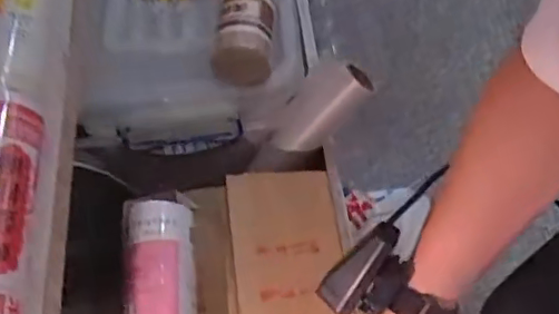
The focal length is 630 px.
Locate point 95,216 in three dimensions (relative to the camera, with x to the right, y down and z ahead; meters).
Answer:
(-0.208, 0.068, 0.723)

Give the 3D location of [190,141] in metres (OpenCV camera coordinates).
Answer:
(-0.111, -0.019, 0.802)

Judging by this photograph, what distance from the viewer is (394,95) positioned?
66.23 inches

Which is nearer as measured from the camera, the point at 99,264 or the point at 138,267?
the point at 138,267

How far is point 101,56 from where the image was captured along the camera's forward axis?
77.4 cm

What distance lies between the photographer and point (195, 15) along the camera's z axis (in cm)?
82.2

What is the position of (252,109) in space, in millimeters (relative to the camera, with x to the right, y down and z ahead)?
(-32, -58, 775)

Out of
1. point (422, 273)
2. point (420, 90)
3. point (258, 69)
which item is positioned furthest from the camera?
point (420, 90)

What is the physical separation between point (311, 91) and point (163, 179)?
23.1cm

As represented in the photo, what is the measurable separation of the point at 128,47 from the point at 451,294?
1.763ft

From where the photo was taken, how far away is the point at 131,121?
0.76 m

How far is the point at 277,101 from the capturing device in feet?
2.53

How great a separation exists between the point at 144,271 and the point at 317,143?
11.18 inches

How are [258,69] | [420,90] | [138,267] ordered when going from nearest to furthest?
[138,267] → [258,69] → [420,90]

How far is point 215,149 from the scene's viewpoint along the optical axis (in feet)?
2.67

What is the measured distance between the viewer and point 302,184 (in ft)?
2.31

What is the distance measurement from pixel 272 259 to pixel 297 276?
33mm

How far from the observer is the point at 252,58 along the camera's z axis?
2.334 feet

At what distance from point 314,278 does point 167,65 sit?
12.67 inches

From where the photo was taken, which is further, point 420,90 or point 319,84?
point 420,90

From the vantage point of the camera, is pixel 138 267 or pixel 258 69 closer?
pixel 138 267

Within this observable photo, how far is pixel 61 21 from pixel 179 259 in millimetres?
260

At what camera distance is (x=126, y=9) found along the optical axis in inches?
32.42
